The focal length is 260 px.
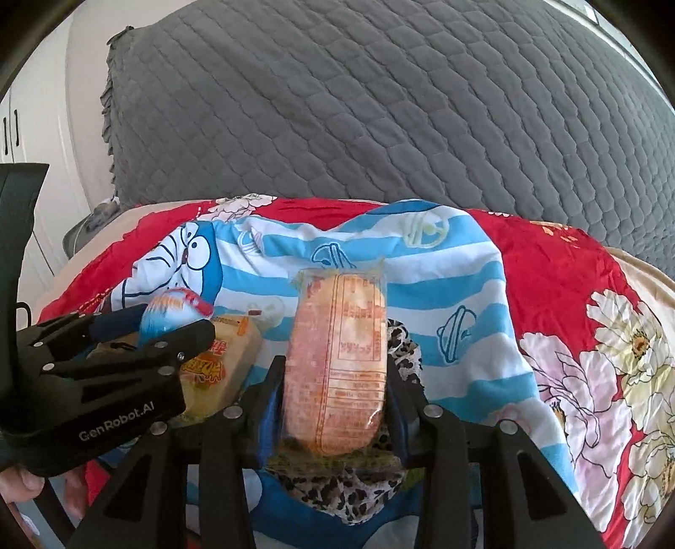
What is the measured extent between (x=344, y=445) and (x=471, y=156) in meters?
0.43

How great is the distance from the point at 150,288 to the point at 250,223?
11.3 cm

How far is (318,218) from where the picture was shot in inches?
12.20

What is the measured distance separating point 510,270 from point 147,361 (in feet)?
0.93

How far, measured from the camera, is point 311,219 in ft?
1.02

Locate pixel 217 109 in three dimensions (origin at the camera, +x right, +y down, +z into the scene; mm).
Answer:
(-222, -350, 358)

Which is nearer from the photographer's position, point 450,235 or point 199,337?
point 199,337

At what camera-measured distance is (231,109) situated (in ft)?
1.17

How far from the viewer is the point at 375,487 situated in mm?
76

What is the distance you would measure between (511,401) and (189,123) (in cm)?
61.2

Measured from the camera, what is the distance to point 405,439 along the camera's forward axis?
0.215ft

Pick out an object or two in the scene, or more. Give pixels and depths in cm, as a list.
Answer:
- wrapped cake [338, 363]: 9.2 cm

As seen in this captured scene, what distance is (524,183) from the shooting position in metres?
0.33

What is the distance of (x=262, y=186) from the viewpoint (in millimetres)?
435

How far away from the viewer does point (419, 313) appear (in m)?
0.18

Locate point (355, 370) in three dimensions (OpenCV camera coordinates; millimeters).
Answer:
(7, 27, 90)

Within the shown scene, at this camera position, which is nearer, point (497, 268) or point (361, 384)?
point (361, 384)
